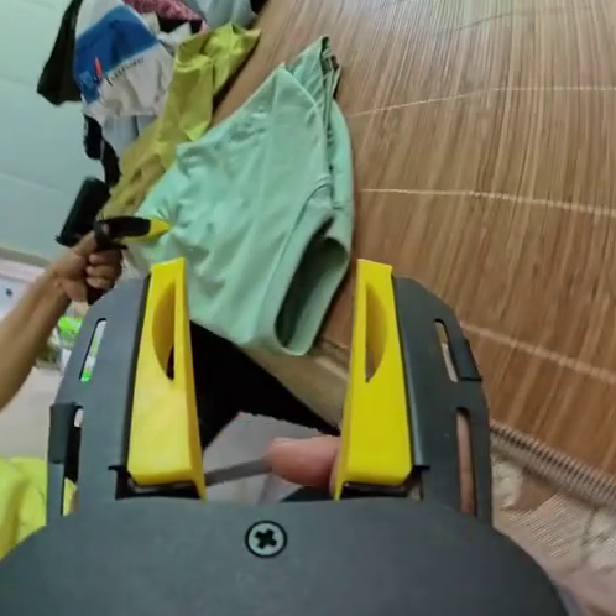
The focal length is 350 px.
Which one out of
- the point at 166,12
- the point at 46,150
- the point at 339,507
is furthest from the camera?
the point at 46,150

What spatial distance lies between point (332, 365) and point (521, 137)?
0.615 feet

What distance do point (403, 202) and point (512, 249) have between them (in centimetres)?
8.2

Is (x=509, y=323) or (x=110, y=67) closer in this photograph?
(x=509, y=323)

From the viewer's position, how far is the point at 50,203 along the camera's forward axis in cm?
177.4

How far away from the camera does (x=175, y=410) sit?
0.225ft

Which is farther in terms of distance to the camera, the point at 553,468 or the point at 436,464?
the point at 553,468

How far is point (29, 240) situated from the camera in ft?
5.77

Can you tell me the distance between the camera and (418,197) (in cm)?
21.3

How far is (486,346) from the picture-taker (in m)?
0.17

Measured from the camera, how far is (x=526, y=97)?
0.17 meters

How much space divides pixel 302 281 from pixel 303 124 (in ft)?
0.53

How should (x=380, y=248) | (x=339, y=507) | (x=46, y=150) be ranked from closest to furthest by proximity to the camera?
(x=339, y=507), (x=380, y=248), (x=46, y=150)

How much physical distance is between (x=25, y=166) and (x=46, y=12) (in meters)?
1.08

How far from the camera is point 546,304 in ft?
0.48

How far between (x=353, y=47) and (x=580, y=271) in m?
0.31

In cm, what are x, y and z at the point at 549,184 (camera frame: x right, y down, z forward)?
(13.0, -6.1, 15.3)

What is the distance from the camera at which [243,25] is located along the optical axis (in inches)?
22.24

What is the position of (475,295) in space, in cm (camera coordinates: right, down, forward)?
(9.0, -0.6, 17.5)

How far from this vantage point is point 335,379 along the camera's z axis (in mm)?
236

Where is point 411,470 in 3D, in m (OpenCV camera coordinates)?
(0.021, 0.033, 0.065)

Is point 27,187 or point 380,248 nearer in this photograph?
point 380,248

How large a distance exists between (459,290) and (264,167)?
0.785 ft
